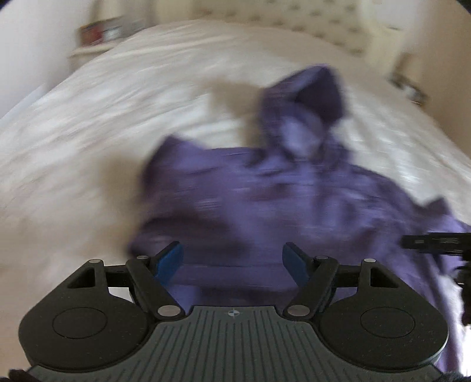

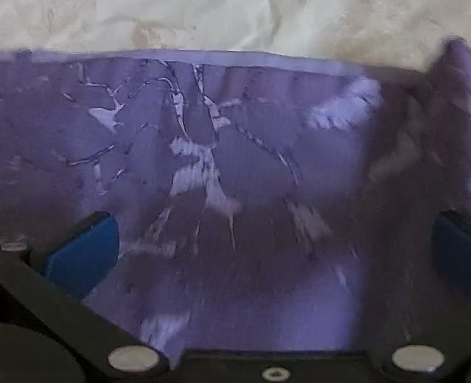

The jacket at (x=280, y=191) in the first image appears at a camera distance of 24.5 cm.
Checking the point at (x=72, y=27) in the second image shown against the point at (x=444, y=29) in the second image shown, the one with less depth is the point at (x=444, y=29) in the second image shown.
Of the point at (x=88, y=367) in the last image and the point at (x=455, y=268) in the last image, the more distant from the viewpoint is the point at (x=455, y=268) in the last image.
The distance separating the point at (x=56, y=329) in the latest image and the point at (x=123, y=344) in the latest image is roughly 1.2 cm.
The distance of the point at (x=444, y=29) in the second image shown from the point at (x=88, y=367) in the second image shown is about 21.9 cm.
